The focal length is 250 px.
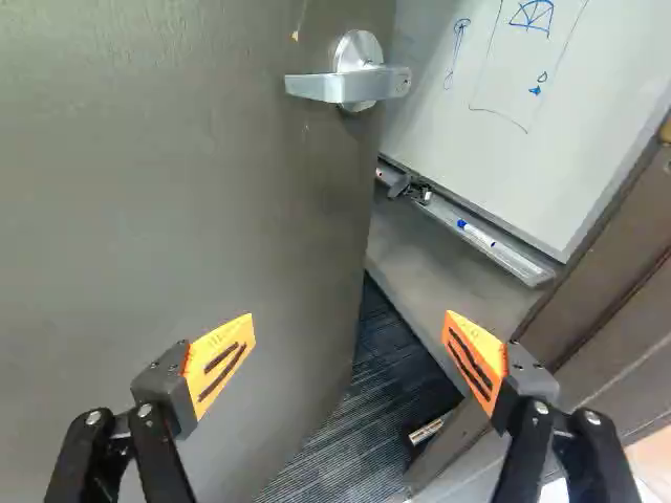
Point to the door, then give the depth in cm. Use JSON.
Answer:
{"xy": [158, 210], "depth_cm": 22.2}

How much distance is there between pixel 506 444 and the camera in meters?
0.37

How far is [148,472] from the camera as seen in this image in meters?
0.08

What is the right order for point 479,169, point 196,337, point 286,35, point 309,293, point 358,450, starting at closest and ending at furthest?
point 286,35 < point 196,337 < point 309,293 < point 479,169 < point 358,450

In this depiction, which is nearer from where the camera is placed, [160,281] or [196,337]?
[160,281]

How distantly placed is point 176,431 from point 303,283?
0.33 m

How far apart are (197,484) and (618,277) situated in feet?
2.34

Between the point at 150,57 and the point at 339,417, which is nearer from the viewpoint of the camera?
the point at 150,57

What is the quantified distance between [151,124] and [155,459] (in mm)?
222

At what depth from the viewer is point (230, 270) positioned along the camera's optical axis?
0.31 metres

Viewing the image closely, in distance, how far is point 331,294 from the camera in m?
0.52

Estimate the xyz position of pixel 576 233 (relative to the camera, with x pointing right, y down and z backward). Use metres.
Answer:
(0.462, -0.058, -0.490)

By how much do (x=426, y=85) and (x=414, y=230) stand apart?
1.864 ft

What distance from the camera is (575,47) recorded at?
0.41m

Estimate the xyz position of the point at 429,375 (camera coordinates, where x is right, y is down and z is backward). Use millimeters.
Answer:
(364, 488, -1069)

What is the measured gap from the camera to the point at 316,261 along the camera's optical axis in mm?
429

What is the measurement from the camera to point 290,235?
0.36 m

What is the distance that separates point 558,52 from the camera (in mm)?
437
